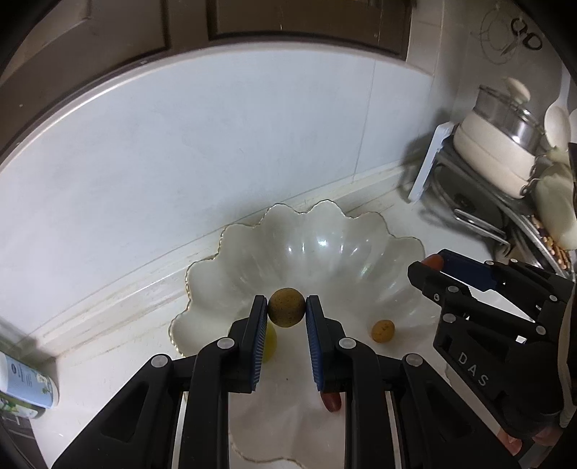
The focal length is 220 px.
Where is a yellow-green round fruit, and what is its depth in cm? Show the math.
Pixel: (287, 302)
Opposite edges: (286, 288), (286, 327)
Apparent span = 327 - 288 = 39 px
Actual span ~ 2.2 cm
Distance from the camera = focal length * actual span / apparent span = 220 * 2.2 / 39 = 12.4 cm
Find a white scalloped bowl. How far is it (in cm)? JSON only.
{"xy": [333, 256], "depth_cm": 27.8}
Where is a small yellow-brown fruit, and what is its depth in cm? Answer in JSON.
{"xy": [383, 331], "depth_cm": 21.1}
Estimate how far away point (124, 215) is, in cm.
16.6
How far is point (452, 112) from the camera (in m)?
0.35
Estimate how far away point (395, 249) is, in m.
0.25
